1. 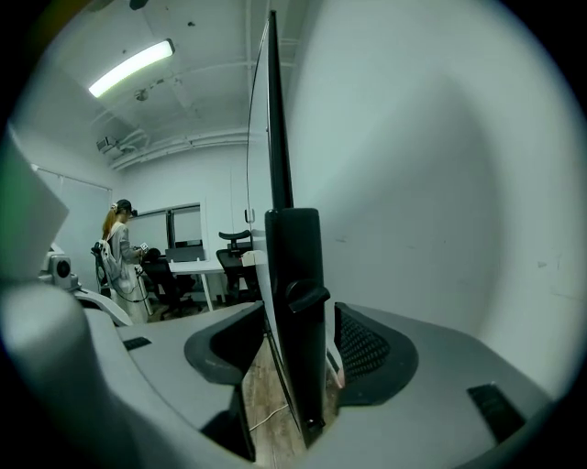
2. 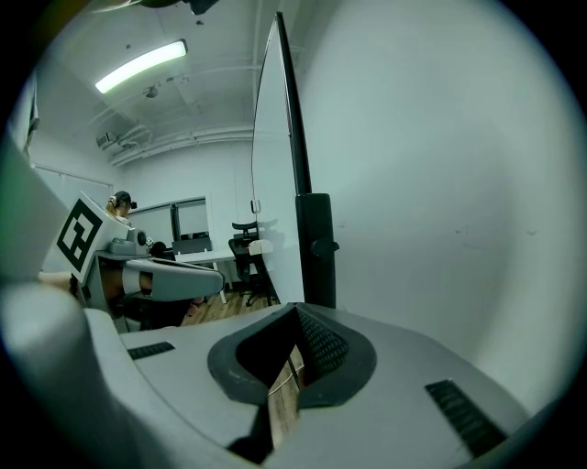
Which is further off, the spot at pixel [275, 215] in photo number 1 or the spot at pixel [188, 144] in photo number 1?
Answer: Farther: the spot at pixel [188, 144] in photo number 1
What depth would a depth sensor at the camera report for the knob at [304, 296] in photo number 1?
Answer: Estimated at 0.08 m.
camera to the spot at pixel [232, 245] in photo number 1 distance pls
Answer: The depth is 1.44 m.
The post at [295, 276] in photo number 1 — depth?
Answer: Looks like 0.08 m.
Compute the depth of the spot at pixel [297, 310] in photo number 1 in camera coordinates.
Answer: Somewhere near 0.07 m.
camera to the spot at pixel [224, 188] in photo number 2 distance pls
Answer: The spot at pixel [224, 188] in photo number 2 sits about 2.43 m away.
